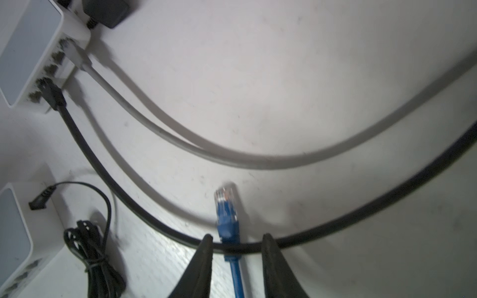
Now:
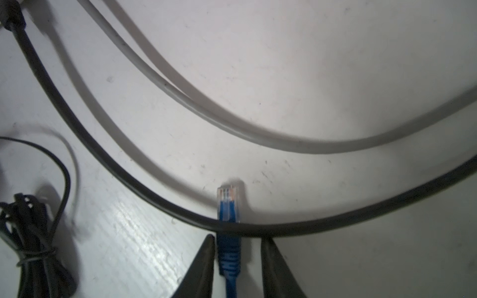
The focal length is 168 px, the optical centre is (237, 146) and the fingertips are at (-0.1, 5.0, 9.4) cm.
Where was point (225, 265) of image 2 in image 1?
[228, 252]
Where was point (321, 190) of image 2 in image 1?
[300, 180]
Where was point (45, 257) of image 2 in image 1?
[101, 263]
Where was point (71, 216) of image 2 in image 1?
[115, 232]
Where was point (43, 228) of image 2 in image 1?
[97, 243]
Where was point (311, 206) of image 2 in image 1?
[294, 194]
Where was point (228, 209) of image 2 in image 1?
[223, 208]
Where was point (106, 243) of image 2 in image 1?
[141, 249]
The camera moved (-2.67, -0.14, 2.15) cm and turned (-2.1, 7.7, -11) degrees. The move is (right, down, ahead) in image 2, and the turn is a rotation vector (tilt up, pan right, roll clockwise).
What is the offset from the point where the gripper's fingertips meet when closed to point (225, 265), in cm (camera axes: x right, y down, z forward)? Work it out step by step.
Match in image 1: (228, 252)
Lens distortion: small
With the camera's turn undone = (228, 252) rotated by (2.1, -7.7, 11) degrees = (186, 240)
Disparity in x = 186 − 225 = -39 px
Pixels from centre = 186 − 237 = -51 px
Depth = (focal length × move right − pixels from centre × move ahead) ÷ disparity = (168 × (-2.67) − (-51) × 2.15) ÷ (-39) = (-448.56 − (-109.65)) ÷ (-39) = -338.91 ÷ (-39) = 8.7 cm
Right of the camera ≈ -0.6 cm
Down from the camera ≈ 5.8 cm
Offset = (right, down, depth) − fingertips = (-0.6, 5.8, 8.7) − (-0.1, 5.0, 9.4) = (-0.5, 0.8, -0.7) cm
Would closing now pinch that exact spot? yes
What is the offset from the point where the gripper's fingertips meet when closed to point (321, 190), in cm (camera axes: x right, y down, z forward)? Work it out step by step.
Match in image 1: (300, 180)
Lens distortion: small
With the camera's turn undone = (300, 180) rotated by (2.1, -7.7, 11) degrees = (268, 181)
Disparity in x = 268 − 321 = -53 px
Pixels from centre = 268 − 237 = 31 px
Depth = (focal length × move right − pixels from centre × move ahead) ÷ disparity = (168 × (-2.67) − 31 × 2.15) ÷ (-53) = (-448.56 − 66.65) ÷ (-53) = -515.21 ÷ (-53) = 9.7 cm
Right of the camera ≈ 4.9 cm
Down from the camera ≈ 2.4 cm
Offset = (right, down, depth) − fingertips = (4.9, 2.4, 9.7) − (-0.1, 5.0, 9.4) = (5.0, -2.6, 0.3) cm
Would closing now pinch that exact spot? no
